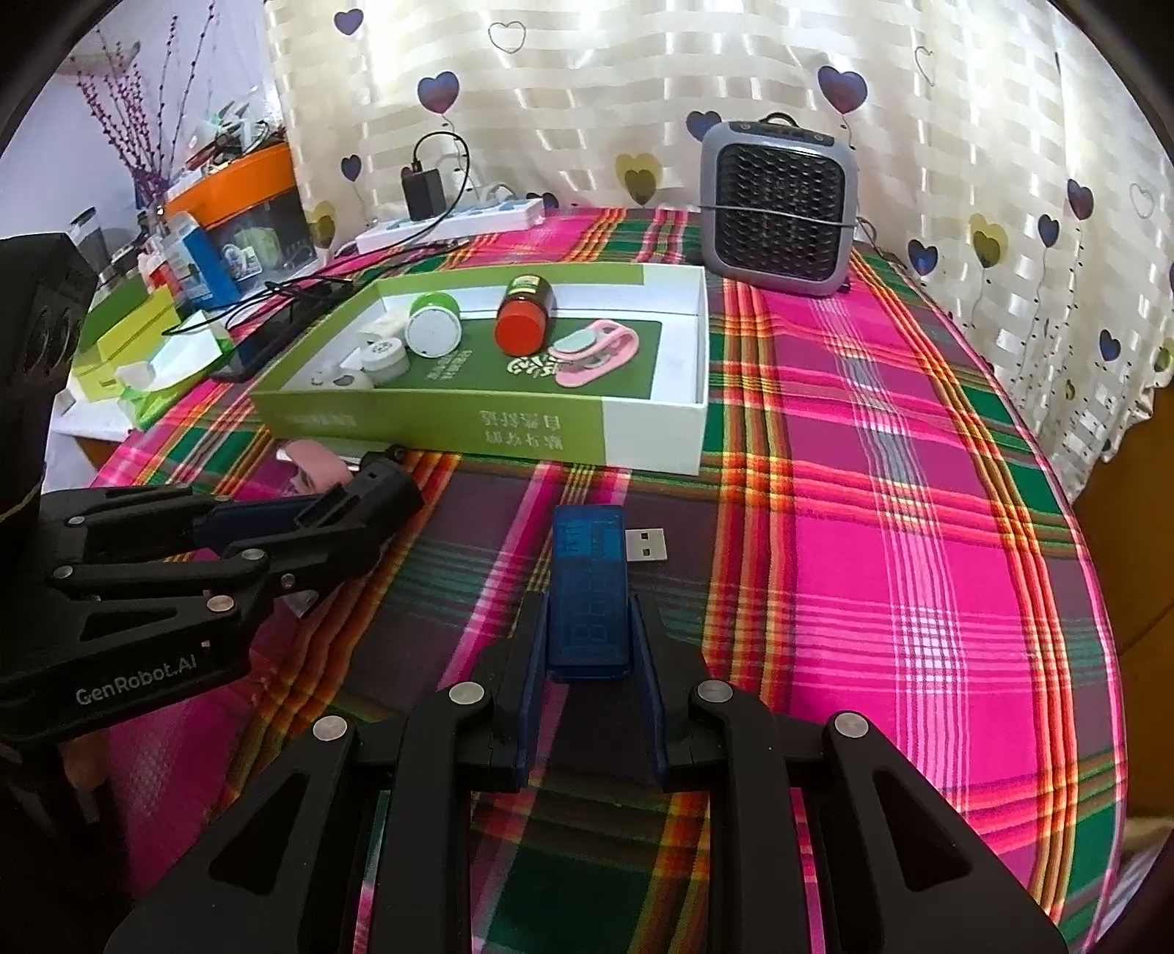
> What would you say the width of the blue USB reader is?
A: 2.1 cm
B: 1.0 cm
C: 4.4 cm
A
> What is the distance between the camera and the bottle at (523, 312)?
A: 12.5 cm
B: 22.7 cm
B
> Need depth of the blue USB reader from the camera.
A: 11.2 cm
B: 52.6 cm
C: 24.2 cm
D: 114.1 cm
A
